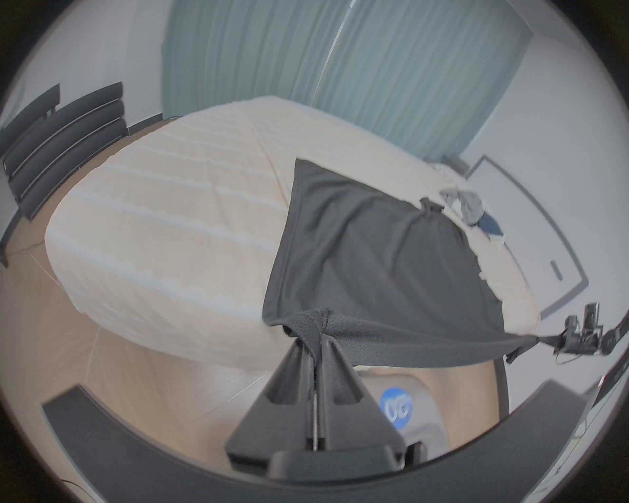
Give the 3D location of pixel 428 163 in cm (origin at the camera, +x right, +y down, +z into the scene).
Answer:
(124.0, -95.0, 148.6)

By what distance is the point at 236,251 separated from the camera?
0.179 metres

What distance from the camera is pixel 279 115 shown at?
1.963 ft

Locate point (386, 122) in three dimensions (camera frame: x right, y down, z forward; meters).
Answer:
(0.674, -1.193, 1.270)

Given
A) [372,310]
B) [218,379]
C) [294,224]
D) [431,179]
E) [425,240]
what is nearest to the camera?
[372,310]

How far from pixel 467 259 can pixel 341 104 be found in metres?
1.540

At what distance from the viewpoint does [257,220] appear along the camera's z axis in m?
0.217

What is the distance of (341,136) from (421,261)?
647 mm

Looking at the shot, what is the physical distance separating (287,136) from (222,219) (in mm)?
397

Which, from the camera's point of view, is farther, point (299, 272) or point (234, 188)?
point (234, 188)

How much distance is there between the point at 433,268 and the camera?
29.3 centimetres

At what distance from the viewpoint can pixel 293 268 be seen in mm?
188

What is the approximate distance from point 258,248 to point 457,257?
0.478m

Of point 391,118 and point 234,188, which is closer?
point 234,188

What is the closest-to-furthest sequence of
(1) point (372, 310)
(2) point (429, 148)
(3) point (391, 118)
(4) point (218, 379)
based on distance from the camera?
1. (1) point (372, 310)
2. (4) point (218, 379)
3. (3) point (391, 118)
4. (2) point (429, 148)

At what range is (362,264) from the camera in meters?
0.226

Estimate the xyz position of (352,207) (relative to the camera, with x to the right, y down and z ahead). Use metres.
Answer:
(0.071, -0.081, 0.300)

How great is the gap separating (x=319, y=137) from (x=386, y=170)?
27.3 cm

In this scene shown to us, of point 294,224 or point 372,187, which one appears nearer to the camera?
point 294,224

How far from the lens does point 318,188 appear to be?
301mm

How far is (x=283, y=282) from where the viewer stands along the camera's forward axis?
0.176 metres

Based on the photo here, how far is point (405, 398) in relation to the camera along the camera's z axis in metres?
0.279

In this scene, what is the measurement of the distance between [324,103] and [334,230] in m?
1.572
